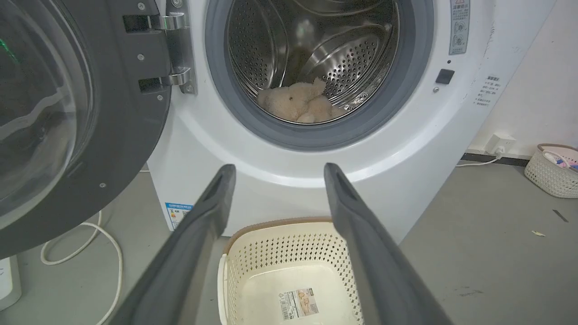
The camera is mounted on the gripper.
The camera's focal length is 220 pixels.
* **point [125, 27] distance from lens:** 0.259 metres
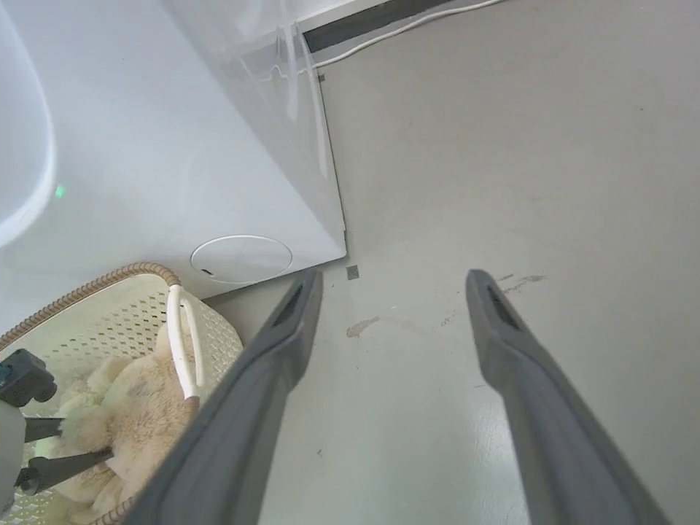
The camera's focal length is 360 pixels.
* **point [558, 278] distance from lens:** 0.435 metres
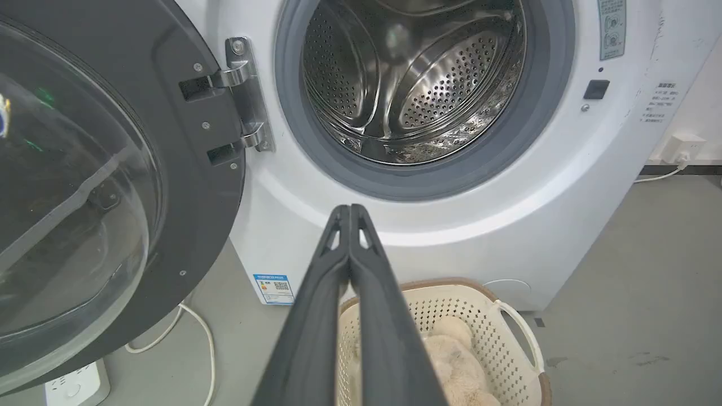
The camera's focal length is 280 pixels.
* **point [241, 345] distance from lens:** 0.592 metres
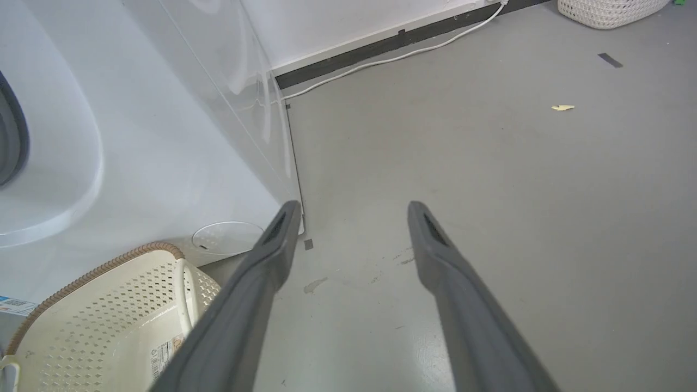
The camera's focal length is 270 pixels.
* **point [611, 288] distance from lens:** 0.402 metres
